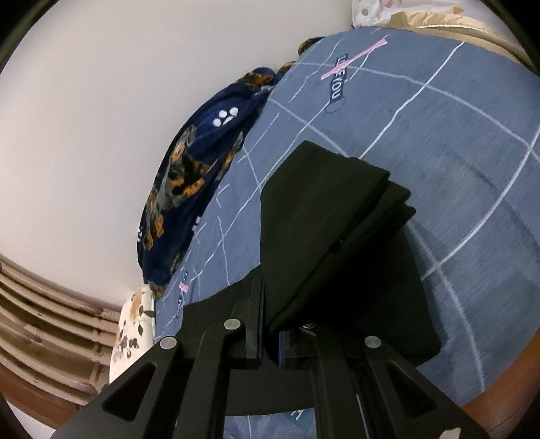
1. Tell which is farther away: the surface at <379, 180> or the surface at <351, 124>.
The surface at <351, 124>.
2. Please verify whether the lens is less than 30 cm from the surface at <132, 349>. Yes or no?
no
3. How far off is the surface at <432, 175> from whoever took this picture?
11.1 cm, roughly.
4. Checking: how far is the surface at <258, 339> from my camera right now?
Approximately 7.2 cm.
